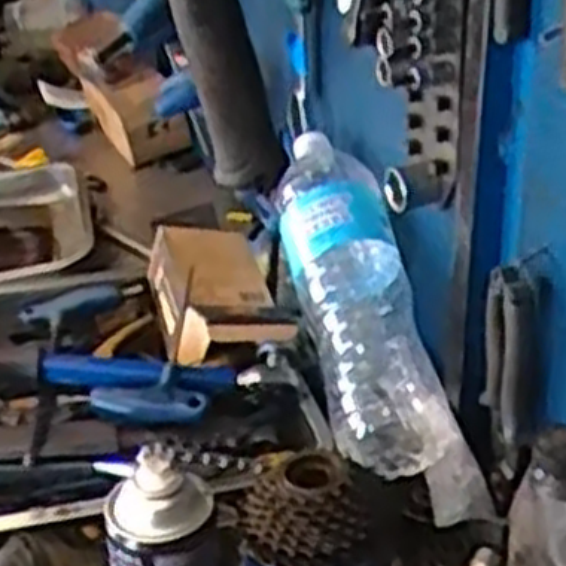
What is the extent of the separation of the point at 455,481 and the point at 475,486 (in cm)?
1.5

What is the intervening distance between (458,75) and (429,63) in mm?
22

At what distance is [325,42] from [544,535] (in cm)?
53.7

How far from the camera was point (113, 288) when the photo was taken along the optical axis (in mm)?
1014

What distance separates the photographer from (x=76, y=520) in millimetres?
796

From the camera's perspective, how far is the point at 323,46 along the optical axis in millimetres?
1030

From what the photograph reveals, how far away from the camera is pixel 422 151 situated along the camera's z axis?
841 mm

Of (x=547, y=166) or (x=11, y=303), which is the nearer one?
(x=547, y=166)

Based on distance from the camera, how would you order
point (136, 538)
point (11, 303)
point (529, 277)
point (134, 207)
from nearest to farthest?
point (136, 538), point (529, 277), point (11, 303), point (134, 207)

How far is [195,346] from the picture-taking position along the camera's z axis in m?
0.896

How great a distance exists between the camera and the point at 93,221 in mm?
1359

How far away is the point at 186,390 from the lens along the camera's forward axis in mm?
845

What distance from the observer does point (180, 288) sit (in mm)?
974

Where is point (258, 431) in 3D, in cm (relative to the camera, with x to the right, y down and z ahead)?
(-1.9, 11.7, 88.4)

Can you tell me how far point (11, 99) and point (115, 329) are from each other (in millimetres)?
817

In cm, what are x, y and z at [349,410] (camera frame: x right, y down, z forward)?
(4.8, 9.3, 81.9)

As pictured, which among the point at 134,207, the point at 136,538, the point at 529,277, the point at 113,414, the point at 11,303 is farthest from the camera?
the point at 134,207

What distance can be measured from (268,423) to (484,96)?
31.1cm

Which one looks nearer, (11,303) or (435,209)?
(435,209)

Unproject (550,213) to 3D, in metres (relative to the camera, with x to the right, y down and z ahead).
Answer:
(0.173, -0.045, 0.725)

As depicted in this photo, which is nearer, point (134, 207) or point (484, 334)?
point (484, 334)

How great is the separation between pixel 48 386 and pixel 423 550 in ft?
1.003

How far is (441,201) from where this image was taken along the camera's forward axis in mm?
858
